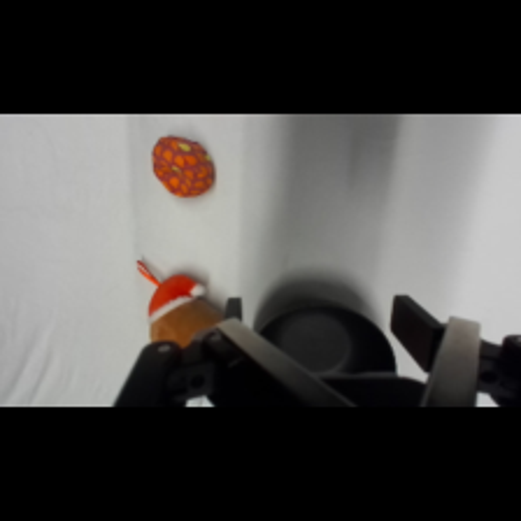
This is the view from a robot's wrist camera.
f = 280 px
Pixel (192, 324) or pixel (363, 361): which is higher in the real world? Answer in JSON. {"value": "pixel (192, 324)"}
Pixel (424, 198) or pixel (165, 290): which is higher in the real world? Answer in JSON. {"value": "pixel (165, 290)"}
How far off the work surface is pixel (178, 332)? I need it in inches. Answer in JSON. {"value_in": 2.8}
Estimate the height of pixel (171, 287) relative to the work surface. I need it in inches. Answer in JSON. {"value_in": 1.5}
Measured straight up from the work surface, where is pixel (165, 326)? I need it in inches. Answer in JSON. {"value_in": 2.6}
